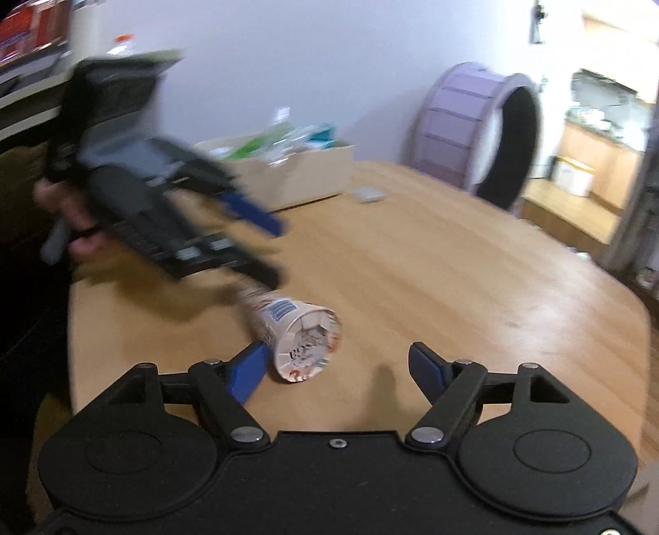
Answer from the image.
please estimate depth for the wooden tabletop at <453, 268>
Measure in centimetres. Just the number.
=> 29.7
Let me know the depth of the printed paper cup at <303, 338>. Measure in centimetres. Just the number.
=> 15.5
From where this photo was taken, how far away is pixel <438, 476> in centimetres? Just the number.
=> 4.4
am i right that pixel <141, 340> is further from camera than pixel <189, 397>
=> Yes
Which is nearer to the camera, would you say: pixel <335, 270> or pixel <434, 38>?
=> pixel <335, 270>
